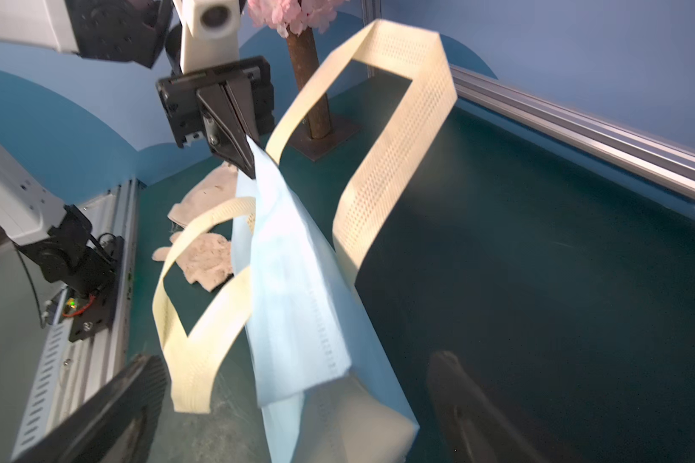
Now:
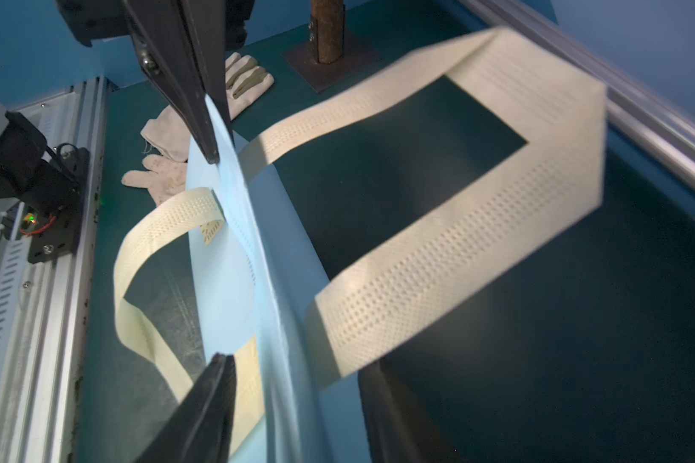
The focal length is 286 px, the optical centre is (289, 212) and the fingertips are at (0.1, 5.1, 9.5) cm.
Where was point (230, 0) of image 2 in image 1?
[257, 94]
